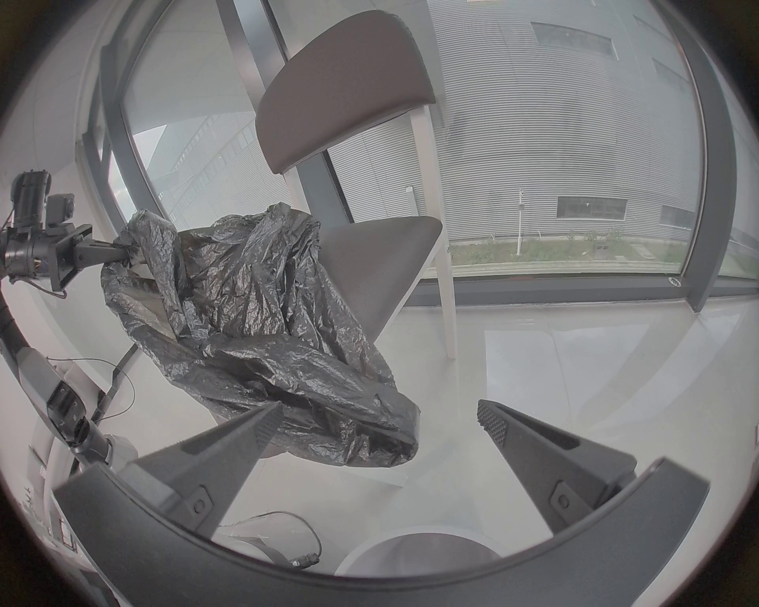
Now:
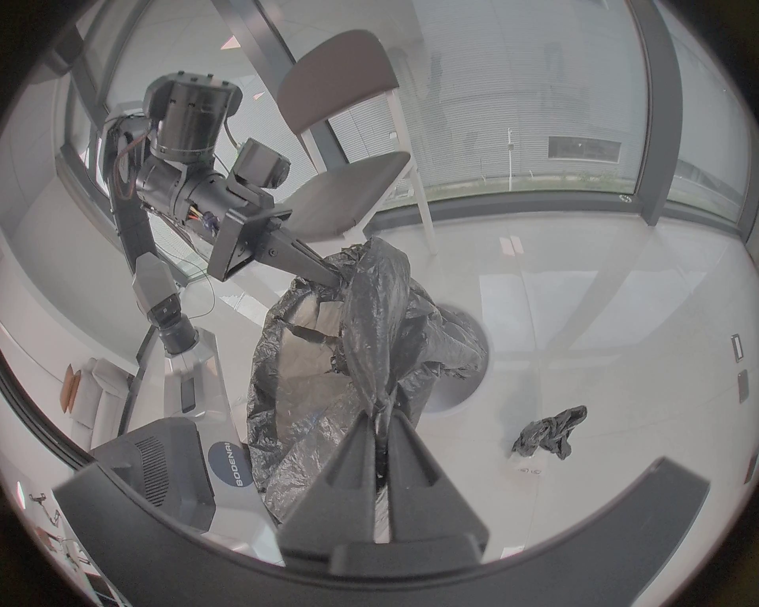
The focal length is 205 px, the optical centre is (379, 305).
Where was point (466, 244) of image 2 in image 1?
[489, 341]
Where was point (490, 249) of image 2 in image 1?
[521, 354]
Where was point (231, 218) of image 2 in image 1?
moved
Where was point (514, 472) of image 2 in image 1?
out of view
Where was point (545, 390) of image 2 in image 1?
out of view
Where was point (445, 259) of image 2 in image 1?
[460, 364]
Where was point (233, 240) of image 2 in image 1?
moved
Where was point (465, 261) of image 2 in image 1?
[488, 371]
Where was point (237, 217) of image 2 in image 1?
moved
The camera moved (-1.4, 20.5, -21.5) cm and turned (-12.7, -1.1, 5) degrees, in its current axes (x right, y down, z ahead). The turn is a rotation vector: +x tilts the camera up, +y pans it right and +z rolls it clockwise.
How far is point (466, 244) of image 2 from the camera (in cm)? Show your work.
Same point in image 1: (489, 341)
Lens distortion: too large to triangulate
Estimated depth ~ 78.5 cm
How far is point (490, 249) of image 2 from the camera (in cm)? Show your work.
Same point in image 1: (521, 354)
Lens distortion: too large to triangulate
Estimated depth ~ 72.2 cm
